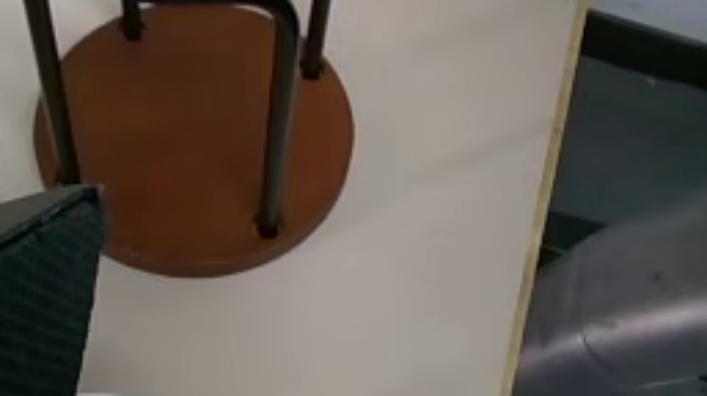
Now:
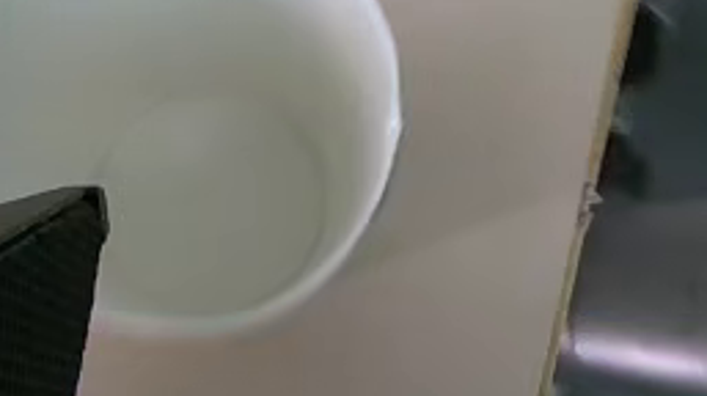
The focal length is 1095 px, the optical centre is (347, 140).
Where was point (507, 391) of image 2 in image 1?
out of view
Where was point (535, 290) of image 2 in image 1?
out of view
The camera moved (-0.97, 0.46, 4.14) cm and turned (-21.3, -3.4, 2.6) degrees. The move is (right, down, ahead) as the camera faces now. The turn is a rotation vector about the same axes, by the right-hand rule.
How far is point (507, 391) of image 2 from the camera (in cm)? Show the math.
Match in image 1: out of view, so can't triangulate
Estimated depth ≈ 26.2 cm
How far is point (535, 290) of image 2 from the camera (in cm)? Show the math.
Match in image 1: out of view, so can't triangulate
Estimated depth ≈ 26.9 cm
